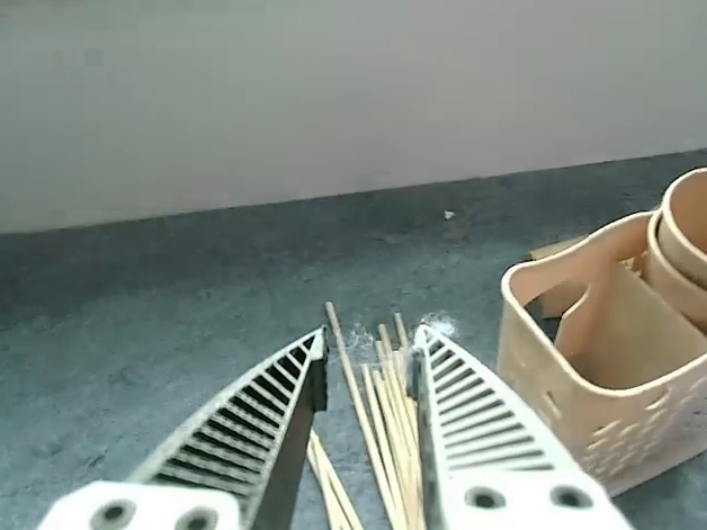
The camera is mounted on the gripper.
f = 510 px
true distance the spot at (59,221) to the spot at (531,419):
615 millimetres
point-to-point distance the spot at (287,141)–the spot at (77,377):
288 millimetres
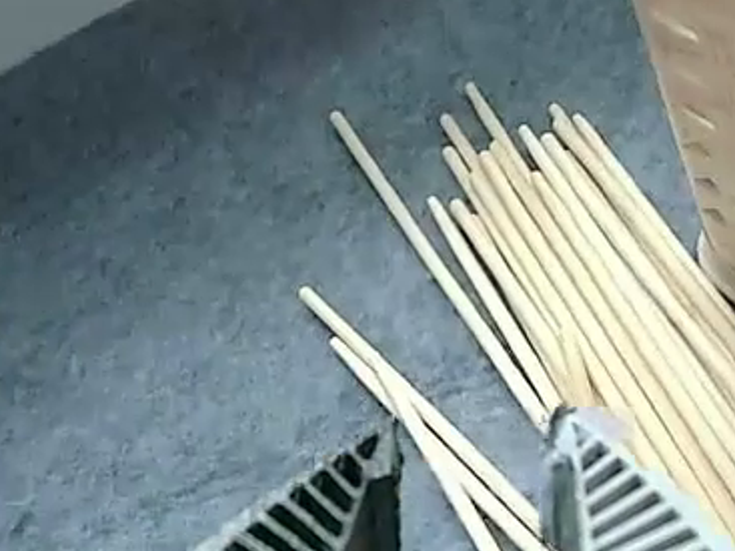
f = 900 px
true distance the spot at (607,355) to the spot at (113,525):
187 millimetres
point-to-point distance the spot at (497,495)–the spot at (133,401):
154 millimetres
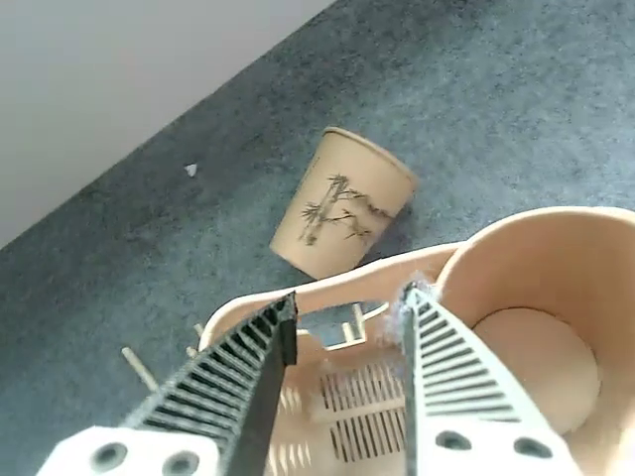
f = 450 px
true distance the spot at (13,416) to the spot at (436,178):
366 millimetres
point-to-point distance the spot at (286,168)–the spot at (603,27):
264 millimetres
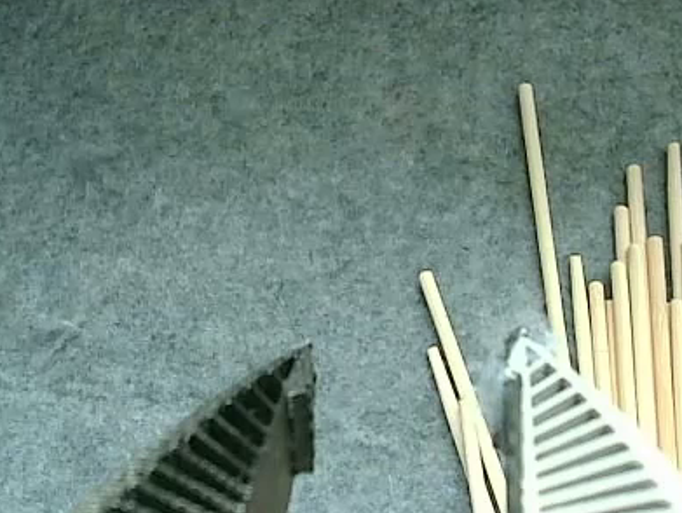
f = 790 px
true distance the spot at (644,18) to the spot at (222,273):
196 millimetres
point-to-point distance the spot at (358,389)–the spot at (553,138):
124 millimetres
